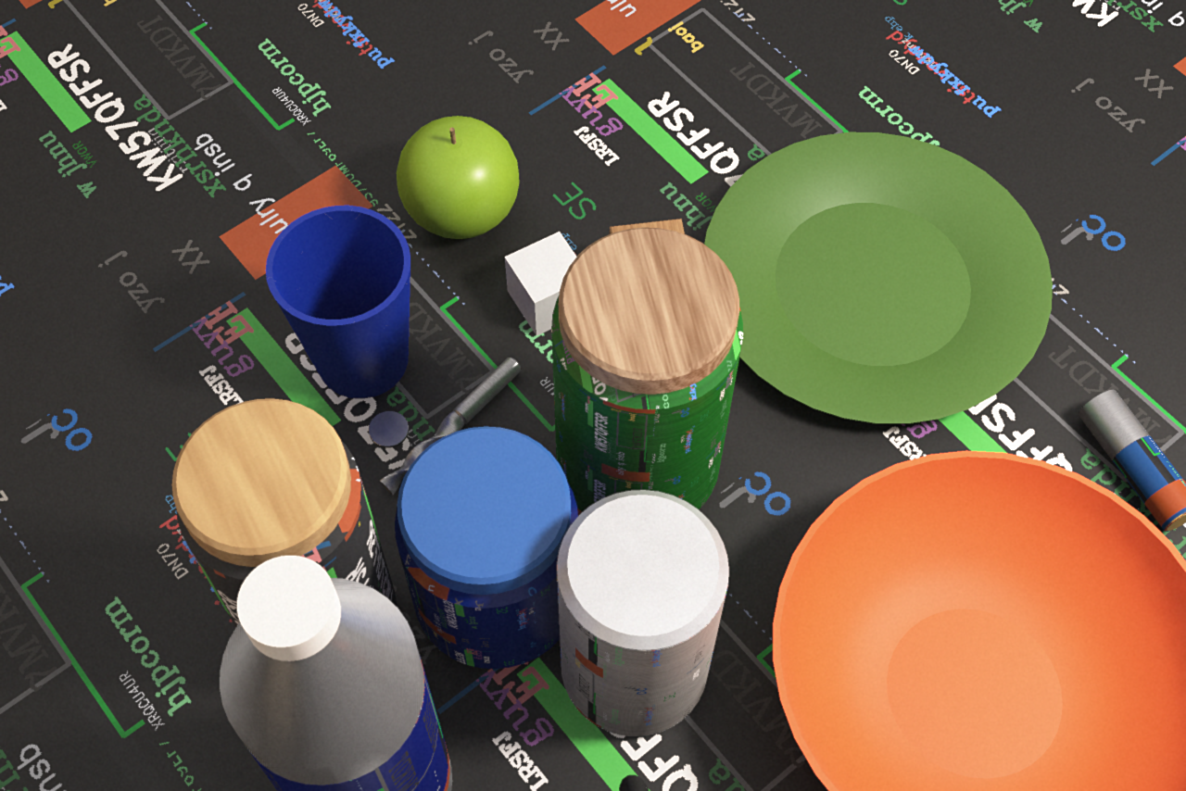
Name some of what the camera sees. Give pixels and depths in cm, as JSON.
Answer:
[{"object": "bowl", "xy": [985, 634], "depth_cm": 68.4}, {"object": "jar", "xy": [485, 545], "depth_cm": 59.8}]

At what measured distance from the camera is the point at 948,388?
0.74 m

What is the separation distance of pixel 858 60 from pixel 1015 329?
197 millimetres

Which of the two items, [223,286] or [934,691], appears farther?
[223,286]

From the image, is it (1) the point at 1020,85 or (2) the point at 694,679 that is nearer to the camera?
(2) the point at 694,679

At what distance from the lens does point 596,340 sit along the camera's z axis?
590mm

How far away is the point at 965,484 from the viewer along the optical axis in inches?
26.89

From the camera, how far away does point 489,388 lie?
0.74 meters

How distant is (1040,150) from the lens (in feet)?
2.70

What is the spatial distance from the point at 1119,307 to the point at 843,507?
0.22 meters

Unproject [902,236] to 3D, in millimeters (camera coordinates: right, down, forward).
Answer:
(163, -84, 790)

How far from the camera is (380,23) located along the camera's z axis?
86.5 centimetres

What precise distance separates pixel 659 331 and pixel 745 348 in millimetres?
159

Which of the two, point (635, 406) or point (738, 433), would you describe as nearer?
point (635, 406)

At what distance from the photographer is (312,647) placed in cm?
46.3

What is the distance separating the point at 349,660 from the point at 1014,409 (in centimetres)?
39.4

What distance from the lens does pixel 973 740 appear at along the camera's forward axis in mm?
660

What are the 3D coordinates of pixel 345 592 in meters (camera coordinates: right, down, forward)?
(-0.084, 0.067, 0.507)
